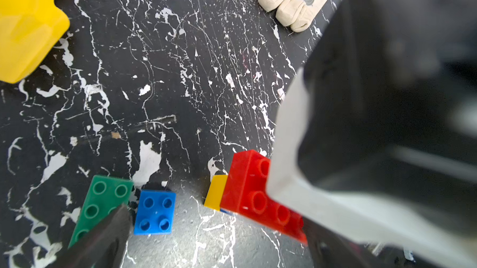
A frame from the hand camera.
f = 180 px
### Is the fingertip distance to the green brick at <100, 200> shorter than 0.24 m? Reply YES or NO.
YES

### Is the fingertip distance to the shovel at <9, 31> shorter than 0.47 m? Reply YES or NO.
YES

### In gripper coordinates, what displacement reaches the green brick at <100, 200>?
left: 0.092 m; down: 0.033 m; forward: 0.034 m

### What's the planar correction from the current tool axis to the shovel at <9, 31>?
left: 0.180 m; up: 0.078 m

